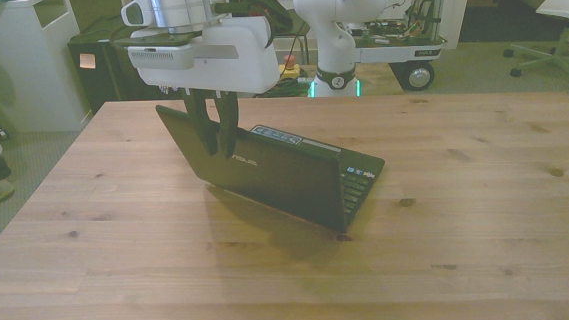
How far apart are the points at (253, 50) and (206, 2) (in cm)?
7.1
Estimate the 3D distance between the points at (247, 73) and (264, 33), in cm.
4.5
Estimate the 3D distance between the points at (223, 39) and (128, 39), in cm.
14.3
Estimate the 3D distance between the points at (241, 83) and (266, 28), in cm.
6.6
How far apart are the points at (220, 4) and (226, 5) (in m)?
0.009
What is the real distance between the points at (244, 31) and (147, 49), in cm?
15.5
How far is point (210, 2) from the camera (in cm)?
40.5
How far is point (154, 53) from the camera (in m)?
0.474
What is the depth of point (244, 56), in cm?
40.6
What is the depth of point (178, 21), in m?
0.403
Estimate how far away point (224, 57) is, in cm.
42.0
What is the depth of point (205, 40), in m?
0.424
